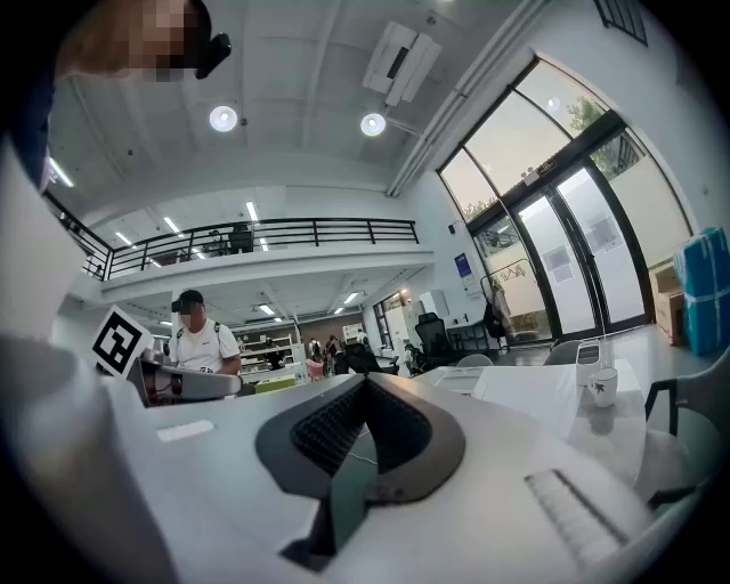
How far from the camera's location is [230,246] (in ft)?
8.736

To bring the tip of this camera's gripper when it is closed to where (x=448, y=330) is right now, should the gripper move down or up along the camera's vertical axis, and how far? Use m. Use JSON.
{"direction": "down", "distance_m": 0.813}

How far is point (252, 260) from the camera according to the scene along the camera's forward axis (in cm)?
240.2

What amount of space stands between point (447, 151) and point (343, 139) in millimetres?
2375

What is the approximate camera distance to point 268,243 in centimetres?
284.6

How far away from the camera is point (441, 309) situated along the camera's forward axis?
3.566 metres

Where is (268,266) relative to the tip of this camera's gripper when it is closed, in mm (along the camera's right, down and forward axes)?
(-1618, -420, 2435)

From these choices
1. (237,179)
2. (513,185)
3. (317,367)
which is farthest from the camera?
(317,367)

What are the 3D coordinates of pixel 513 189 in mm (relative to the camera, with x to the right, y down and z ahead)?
(2330, -1601, 2060)

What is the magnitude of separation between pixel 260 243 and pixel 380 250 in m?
2.318

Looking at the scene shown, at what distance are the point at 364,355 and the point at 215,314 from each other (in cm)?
488.1

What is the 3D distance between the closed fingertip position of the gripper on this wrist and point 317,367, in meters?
5.412

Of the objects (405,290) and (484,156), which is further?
(405,290)

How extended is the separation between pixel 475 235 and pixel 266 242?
403.2cm

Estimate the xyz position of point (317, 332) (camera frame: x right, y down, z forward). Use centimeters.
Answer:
(-187.3, 158.0, 601.2)

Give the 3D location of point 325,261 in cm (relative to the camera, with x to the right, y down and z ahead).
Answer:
(-75.3, -47.2, 290.2)

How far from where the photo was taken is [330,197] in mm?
3662

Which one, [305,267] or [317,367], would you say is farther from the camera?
[317,367]

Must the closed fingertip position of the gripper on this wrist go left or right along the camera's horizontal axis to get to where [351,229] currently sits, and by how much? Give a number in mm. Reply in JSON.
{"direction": "left", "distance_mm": 360}

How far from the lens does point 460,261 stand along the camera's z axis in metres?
3.136

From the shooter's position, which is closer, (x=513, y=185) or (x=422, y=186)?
(x=513, y=185)

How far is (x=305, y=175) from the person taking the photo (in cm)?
347.2

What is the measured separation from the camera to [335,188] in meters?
3.810

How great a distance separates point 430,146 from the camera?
2.917m

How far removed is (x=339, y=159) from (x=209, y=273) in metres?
4.010

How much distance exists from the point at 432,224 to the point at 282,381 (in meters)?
4.526

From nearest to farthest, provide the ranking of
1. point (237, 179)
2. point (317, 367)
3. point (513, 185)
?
point (513, 185) → point (237, 179) → point (317, 367)
